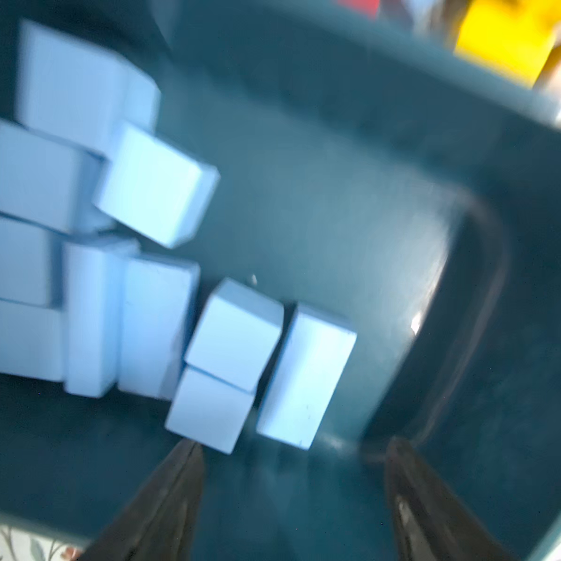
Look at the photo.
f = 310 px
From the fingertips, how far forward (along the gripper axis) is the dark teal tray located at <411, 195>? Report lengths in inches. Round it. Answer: 3
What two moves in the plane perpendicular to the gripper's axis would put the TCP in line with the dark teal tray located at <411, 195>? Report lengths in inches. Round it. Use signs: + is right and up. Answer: [+2, +2]
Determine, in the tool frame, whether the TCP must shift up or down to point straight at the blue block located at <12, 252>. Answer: up
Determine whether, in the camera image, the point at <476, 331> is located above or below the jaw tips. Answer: above
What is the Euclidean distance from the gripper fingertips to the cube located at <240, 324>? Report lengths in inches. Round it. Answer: 2
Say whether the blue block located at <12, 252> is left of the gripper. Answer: yes
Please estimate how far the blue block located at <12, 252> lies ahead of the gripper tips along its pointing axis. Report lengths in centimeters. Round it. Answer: 4
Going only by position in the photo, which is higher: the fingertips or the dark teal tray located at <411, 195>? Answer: the dark teal tray located at <411, 195>
